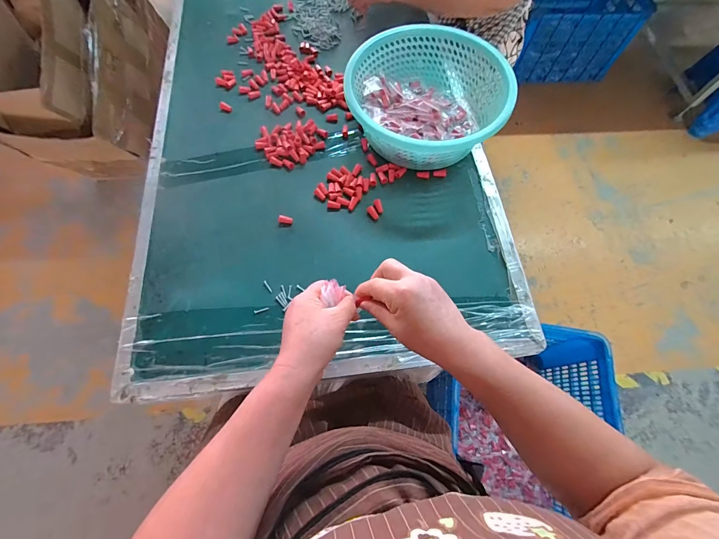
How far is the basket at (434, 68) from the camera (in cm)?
58.6
